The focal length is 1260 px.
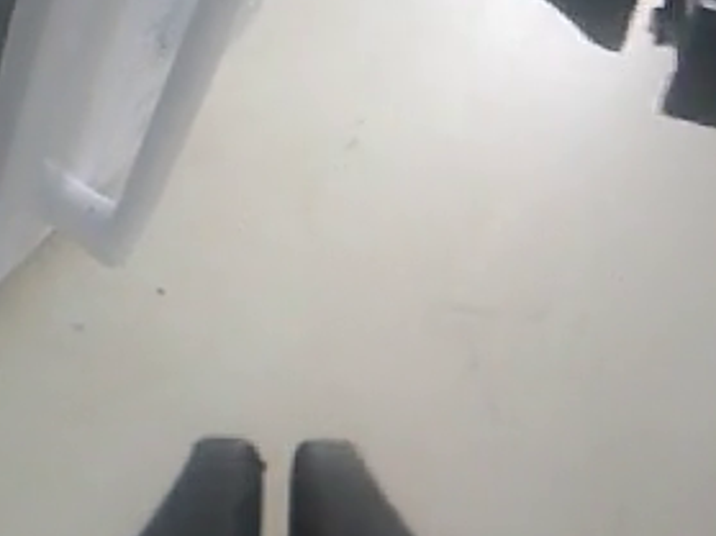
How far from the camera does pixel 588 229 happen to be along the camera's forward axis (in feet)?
1.966

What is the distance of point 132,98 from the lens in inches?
16.82

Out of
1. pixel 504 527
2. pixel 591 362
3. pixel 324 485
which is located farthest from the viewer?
pixel 591 362

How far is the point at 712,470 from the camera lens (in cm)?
54.1

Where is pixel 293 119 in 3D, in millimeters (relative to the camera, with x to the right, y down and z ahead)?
(-29, -68, 574)

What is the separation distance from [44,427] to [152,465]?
0.132ft

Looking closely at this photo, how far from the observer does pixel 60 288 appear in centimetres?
47.8

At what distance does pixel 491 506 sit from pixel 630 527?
60 millimetres

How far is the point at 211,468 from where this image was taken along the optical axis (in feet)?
0.360

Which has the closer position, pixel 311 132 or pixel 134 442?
pixel 134 442

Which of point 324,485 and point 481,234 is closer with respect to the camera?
point 324,485

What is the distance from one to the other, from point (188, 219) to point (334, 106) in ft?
0.351

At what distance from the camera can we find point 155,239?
0.508 m

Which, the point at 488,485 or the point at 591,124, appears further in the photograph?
the point at 591,124

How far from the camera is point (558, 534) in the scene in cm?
49.4

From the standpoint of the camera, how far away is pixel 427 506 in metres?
0.479

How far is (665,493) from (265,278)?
0.185m

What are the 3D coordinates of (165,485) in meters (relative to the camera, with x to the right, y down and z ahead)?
(-0.068, 0.077, 0.445)

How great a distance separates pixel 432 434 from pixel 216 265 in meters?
0.110

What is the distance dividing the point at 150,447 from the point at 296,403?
2.44 inches

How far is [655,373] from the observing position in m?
0.561

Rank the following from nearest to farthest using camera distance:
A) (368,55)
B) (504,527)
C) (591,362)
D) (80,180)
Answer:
(80,180), (504,527), (591,362), (368,55)

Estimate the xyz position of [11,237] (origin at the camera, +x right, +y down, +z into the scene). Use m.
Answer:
(-0.119, -0.011, 0.428)
